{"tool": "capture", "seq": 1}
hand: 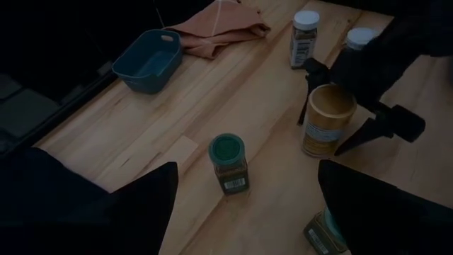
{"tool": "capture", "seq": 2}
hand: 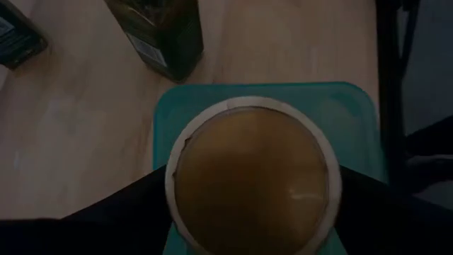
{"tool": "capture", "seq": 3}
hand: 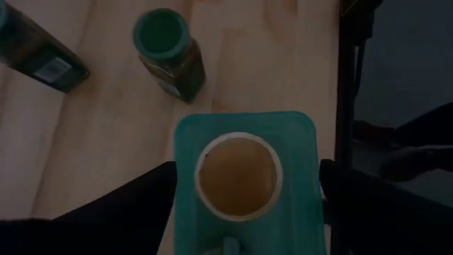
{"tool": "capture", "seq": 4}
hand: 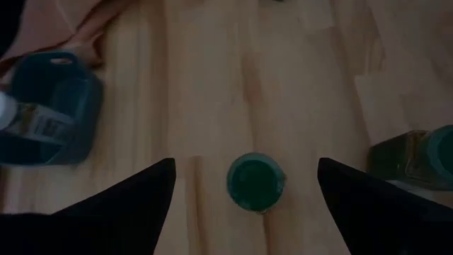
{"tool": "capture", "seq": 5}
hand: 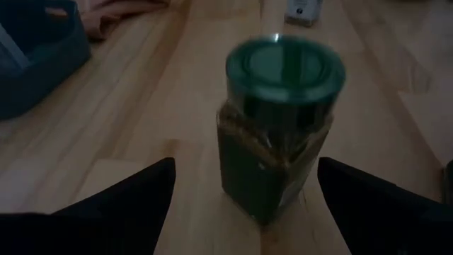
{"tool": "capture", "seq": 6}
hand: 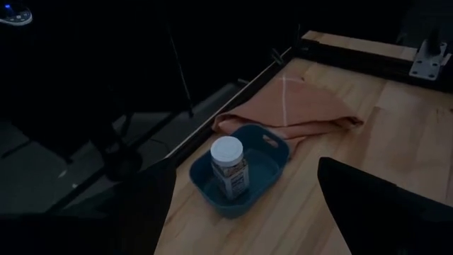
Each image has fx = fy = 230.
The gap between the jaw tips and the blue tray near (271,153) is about 0.311 m.
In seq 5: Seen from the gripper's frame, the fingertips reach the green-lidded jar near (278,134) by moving 0.008 m to the right, 0.025 m up and 0.019 m back.
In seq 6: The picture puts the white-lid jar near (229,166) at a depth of 0.311 m.
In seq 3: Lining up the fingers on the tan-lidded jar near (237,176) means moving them 0.004 m to the left and 0.030 m down.
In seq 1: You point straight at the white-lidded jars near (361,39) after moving 0.199 m to the right and 0.067 m up.
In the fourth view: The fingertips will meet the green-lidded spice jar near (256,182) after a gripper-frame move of 0.012 m to the right, 0.046 m down and 0.060 m forward.
